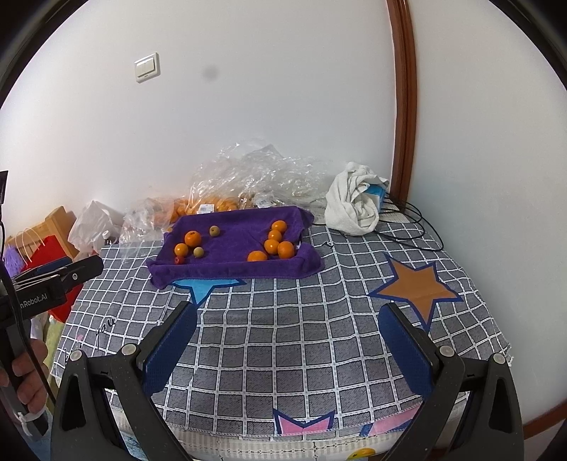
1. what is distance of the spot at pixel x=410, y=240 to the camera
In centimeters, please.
47.9 cm
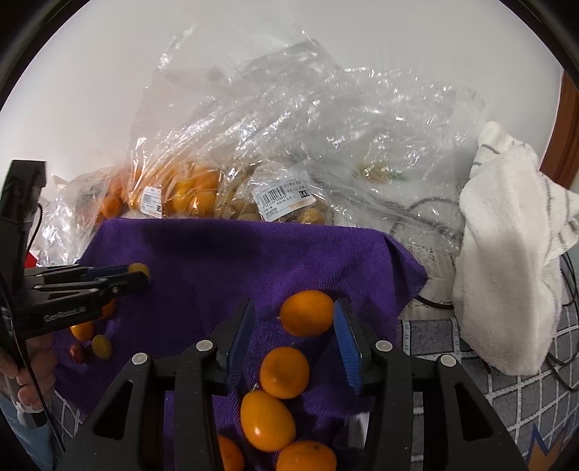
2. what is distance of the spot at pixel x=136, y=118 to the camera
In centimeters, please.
21.1 cm
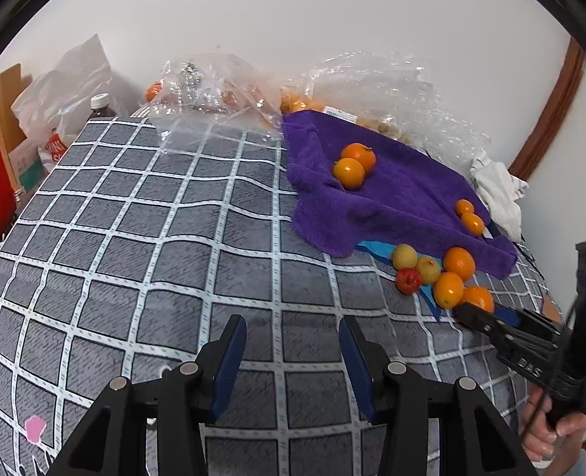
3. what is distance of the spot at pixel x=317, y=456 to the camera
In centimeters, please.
9.1 cm
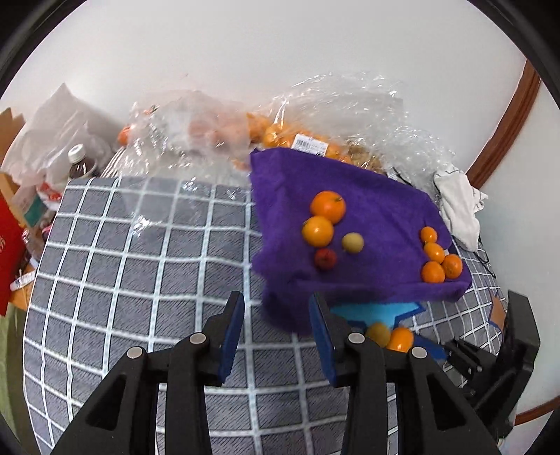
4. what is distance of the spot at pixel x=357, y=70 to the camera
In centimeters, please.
29.8 cm
